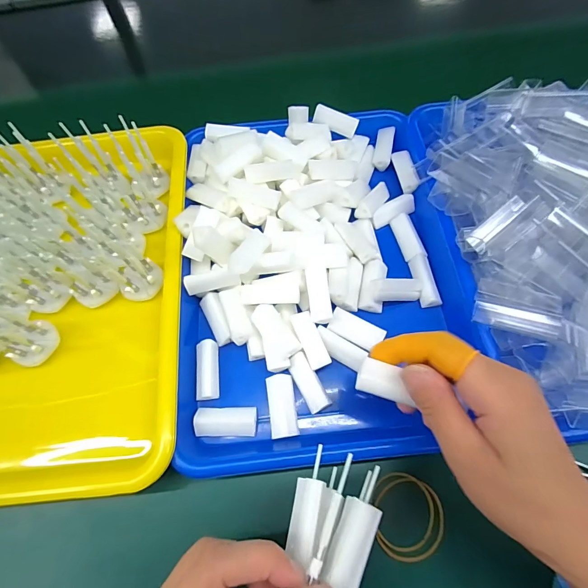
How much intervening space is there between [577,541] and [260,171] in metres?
0.320

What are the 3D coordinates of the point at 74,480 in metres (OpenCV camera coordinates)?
(-0.155, 0.132, 0.254)

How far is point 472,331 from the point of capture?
28.2cm

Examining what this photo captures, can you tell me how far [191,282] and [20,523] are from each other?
8.55 inches

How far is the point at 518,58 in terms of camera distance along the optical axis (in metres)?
1.654

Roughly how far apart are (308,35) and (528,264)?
84.61 inches

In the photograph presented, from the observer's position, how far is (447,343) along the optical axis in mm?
197

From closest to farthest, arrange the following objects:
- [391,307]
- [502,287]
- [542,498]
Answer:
[542,498] → [502,287] → [391,307]

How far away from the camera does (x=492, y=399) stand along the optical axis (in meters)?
0.177

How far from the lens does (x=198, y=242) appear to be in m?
0.278

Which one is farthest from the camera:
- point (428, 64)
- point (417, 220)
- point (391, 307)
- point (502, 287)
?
point (428, 64)

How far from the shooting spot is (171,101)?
7.114 ft

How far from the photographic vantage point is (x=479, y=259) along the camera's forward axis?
29.3 centimetres

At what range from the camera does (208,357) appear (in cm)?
28.7

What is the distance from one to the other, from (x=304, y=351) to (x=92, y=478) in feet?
0.564

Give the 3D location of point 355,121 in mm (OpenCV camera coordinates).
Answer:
(65, -181, 377)

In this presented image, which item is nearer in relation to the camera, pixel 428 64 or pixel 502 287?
pixel 502 287

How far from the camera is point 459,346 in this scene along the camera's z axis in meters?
0.194

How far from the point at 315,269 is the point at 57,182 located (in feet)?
0.920

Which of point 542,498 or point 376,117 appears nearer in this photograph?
point 542,498

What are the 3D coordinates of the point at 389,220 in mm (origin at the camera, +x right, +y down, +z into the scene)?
(93, -72, 348)

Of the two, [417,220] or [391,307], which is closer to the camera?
[391,307]

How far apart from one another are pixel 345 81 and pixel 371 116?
1919 millimetres
